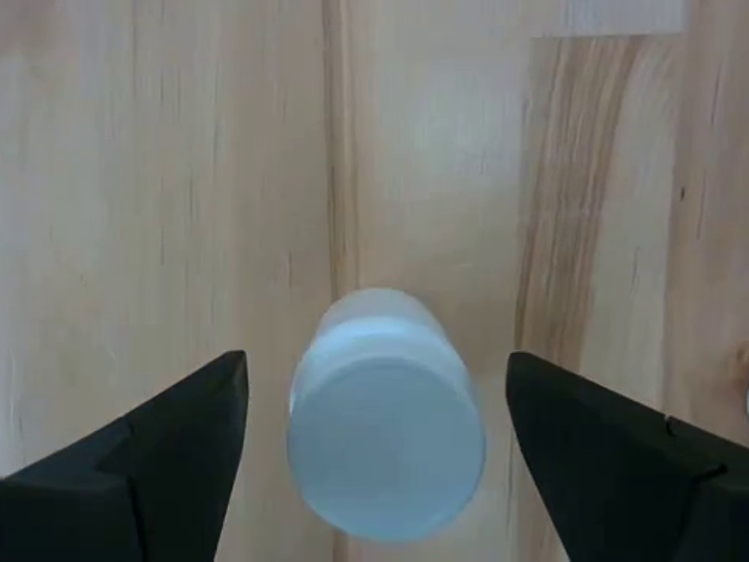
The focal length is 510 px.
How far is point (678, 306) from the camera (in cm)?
15.4
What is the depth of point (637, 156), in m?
0.149
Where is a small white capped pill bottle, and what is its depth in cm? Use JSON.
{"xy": [386, 414], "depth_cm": 9.0}
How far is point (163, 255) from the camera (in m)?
0.161
